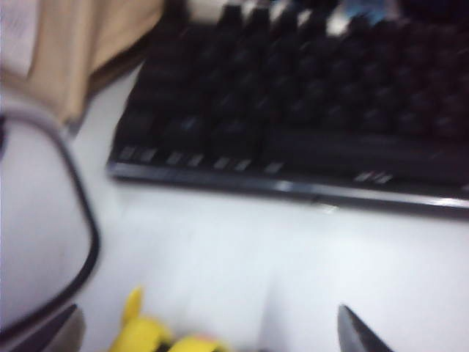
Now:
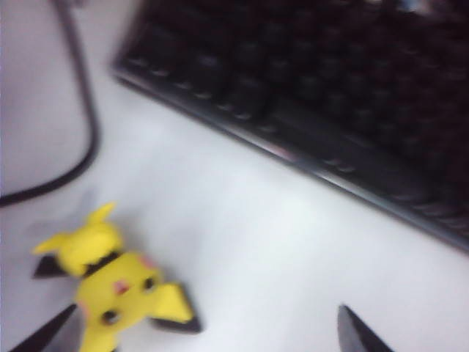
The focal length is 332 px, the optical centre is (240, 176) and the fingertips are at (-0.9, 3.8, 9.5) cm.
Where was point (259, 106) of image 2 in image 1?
[252, 146]
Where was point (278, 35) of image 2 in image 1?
[254, 80]
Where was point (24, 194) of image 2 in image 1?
[27, 321]
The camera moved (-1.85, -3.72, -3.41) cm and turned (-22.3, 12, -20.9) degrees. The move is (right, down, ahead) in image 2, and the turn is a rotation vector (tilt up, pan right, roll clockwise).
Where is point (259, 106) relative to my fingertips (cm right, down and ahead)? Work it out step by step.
In image 1: (252, 146)
Lens distortion: small
With the camera's turn undone = (252, 146) rotated by (22.3, -12, 20.9) degrees = (217, -1)
Disparity in y = -1 - 106 = -107 px
Pixels from centre = -1 - 176 = -177 px
Depth = (focal length * move down - pixels from centre * move ahead) / disparity = (332 * (-3.72) - (-177) * (-3.41)) / (-107) = (-1235.04 - 603.57) / (-107) = -1838.61 / (-107) = 17.2 cm
Right of the camera = (x - centre x) * depth / focal length = (259 - 240) * 17.2 / 332 = 1.0 cm
Down from the camera = (y - centre y) * depth / focal length = (106 - 176) * 17.2 / 332 = -3.6 cm
Offset = (right, down, depth) - fingertips = (1.0, -3.6, 17.2) - (-0.9, 3.8, 9.5) = (1.9, -7.4, 7.7) cm
Would closing now pinch that exact spot? no
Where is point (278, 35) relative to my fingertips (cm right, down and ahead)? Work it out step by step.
In image 1: (254, 80)
Lens distortion: small
With the camera's turn undone = (254, 80) rotated by (22.3, -12, 20.9) degrees = (248, -84)
Disparity in y = -84 - 35 = -119 px
Pixels from centre = -84 - 176 = -260 px
Depth = (focal length * move down - pixels from centre * move ahead) / disparity = (332 * (-3.72) - (-260) * (-3.41)) / (-119) = (-1235.04 - 886.6) / (-119) = -2121.64 / (-119) = 17.8 cm
Right of the camera = (x - centre x) * depth / focal length = (278 - 240) * 17.8 / 332 = 2.0 cm
Down from the camera = (y - centre y) * depth / focal length = (35 - 176) * 17.8 / 332 = -7.6 cm
Offset = (right, down, depth) - fingertips = (2.0, -7.6, 17.8) - (-0.9, 3.8, 9.5) = (2.9, -11.4, 8.3) cm
Would closing now pinch that exact spot? no
